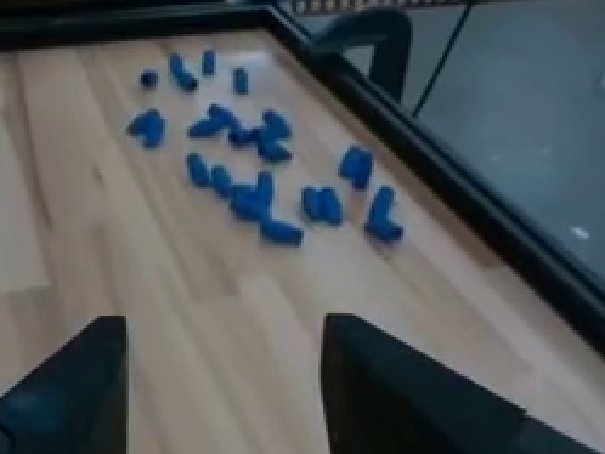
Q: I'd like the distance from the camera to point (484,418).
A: About 3.1 inches from the camera.
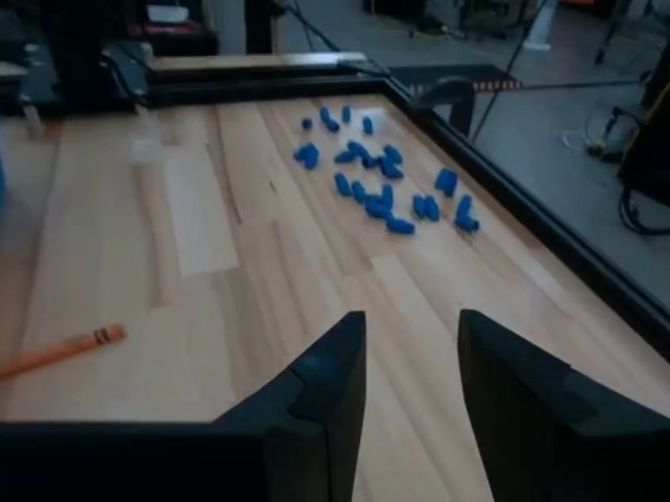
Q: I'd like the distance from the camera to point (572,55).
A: About 147.8 inches from the camera.
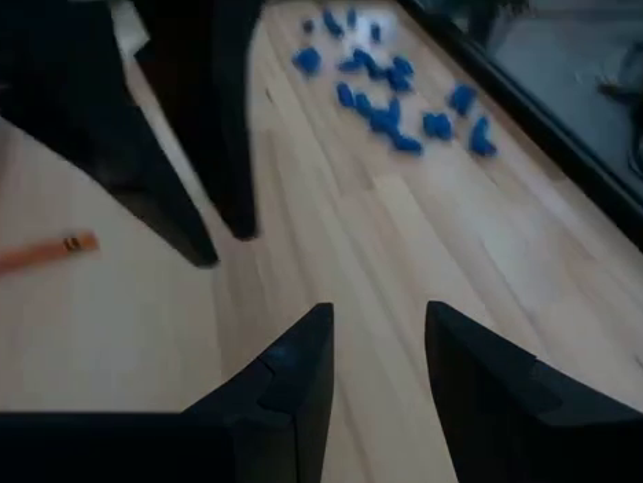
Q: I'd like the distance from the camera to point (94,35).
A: About 4.0 inches from the camera.
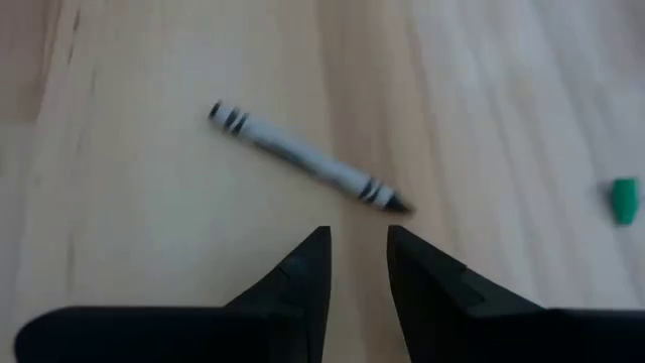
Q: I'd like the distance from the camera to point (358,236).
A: About 5.2 inches from the camera.
